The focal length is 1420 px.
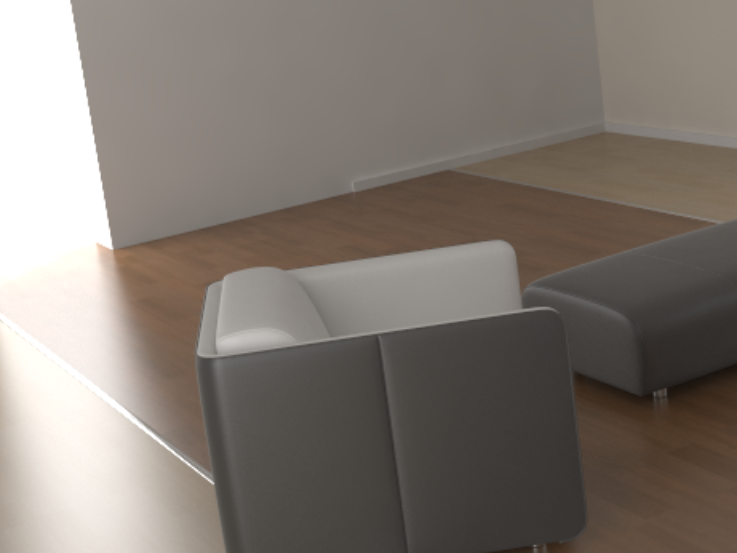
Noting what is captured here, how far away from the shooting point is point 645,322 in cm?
443

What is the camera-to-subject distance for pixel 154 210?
783 centimetres

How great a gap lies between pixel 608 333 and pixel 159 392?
1753mm

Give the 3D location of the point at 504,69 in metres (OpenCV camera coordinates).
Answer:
(0.85, -1.29, 8.78)

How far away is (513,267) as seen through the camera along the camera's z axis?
418cm

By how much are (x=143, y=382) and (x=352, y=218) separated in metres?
2.50

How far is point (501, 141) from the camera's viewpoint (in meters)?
8.86

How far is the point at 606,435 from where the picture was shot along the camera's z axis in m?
4.37

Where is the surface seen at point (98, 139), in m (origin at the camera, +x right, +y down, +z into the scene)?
(-1.45, -0.74, 7.61)

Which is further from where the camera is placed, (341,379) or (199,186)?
(199,186)

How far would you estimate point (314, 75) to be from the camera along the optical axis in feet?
26.8

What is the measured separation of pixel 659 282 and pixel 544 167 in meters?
3.79

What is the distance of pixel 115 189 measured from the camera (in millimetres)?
7708

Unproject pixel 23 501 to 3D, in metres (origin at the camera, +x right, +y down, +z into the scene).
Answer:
(-1.08, 0.70, 4.50)

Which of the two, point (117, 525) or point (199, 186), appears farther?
point (199, 186)

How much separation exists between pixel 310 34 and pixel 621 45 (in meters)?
2.08

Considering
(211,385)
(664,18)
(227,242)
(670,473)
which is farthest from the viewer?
(664,18)

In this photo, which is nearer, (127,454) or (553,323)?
(553,323)

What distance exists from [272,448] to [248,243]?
159 inches

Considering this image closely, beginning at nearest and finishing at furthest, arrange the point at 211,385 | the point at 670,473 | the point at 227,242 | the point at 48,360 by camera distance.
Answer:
the point at 211,385, the point at 670,473, the point at 48,360, the point at 227,242

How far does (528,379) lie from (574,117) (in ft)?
19.1

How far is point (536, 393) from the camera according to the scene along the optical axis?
352 centimetres

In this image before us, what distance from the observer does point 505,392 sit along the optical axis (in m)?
3.51
